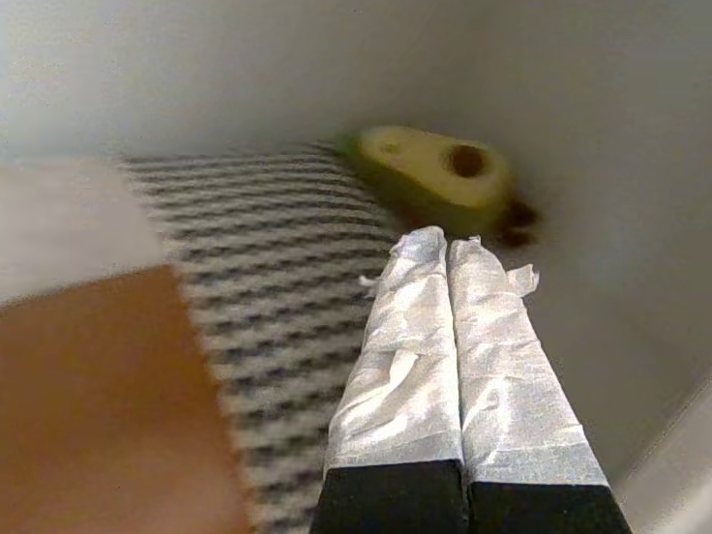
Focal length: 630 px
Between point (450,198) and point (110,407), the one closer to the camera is point (110,407).
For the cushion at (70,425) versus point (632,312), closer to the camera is the cushion at (70,425).
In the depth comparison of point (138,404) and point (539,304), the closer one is point (138,404).
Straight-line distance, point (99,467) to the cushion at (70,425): 3 cm.
